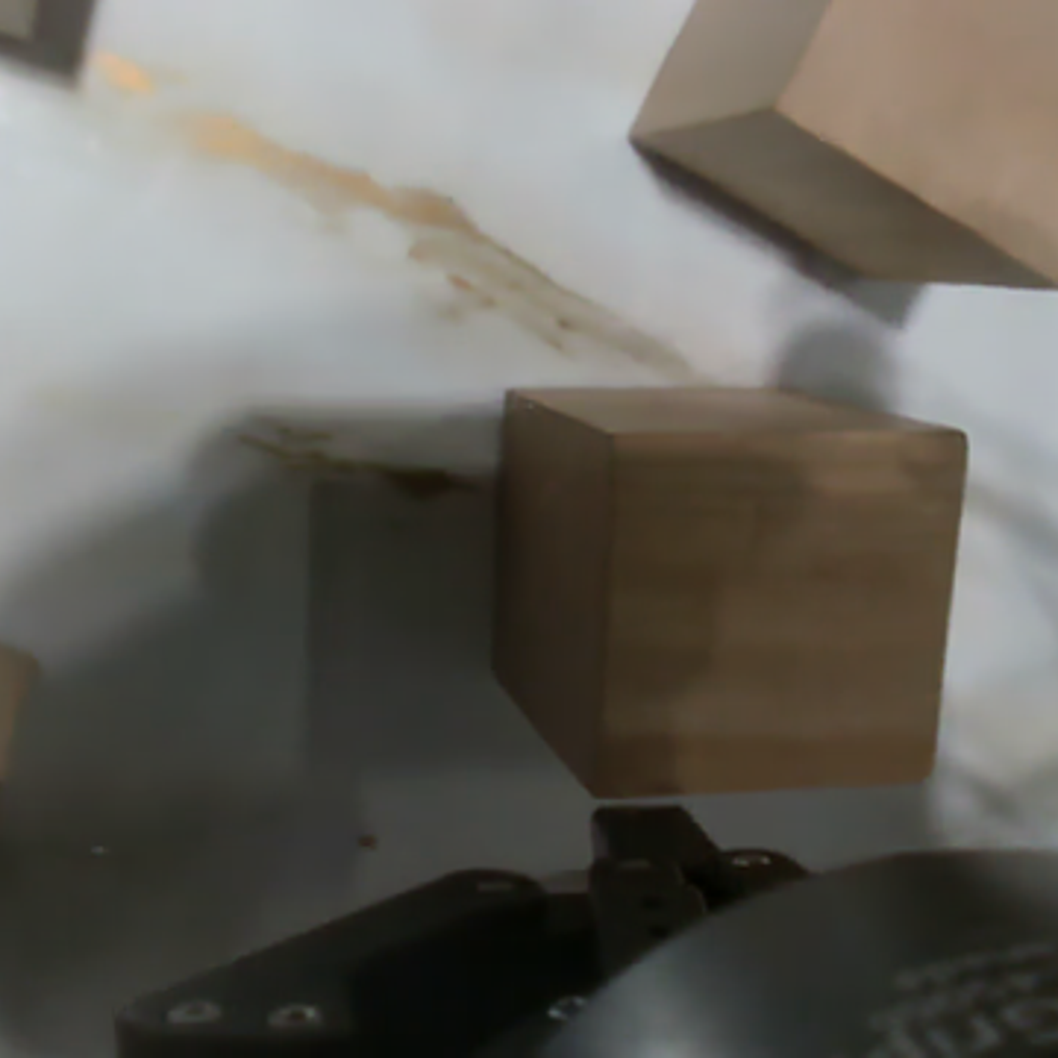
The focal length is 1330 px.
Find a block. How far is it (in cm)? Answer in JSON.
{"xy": [727, 533], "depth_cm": 20.6}
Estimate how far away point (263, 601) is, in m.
0.252
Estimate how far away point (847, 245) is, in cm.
24.6
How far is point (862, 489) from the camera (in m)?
0.209
